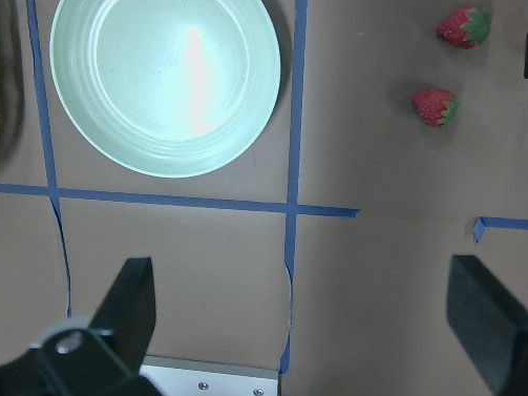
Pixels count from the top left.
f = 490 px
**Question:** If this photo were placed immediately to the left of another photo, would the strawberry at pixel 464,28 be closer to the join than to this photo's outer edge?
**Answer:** yes

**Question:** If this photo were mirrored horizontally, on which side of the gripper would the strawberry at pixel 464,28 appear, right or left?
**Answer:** left

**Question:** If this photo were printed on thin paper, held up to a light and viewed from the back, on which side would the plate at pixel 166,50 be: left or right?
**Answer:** right

